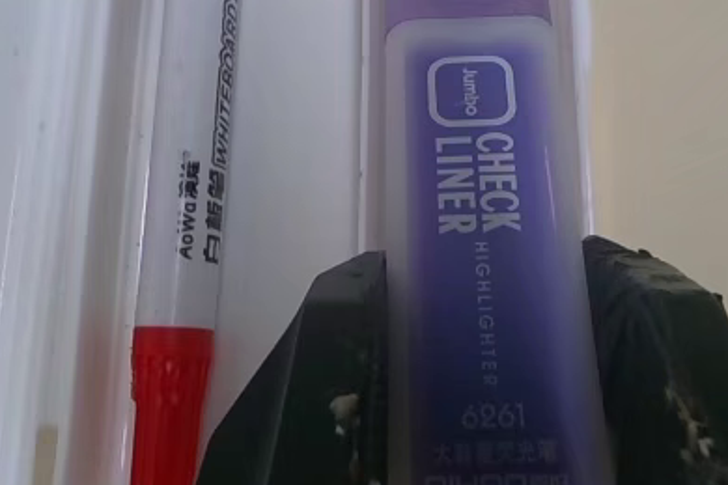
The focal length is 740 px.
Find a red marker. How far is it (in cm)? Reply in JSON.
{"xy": [191, 280], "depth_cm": 13.5}
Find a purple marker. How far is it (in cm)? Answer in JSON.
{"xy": [482, 299], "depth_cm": 8.3}
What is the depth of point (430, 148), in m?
0.093
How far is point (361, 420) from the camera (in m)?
0.064
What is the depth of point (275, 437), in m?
0.063
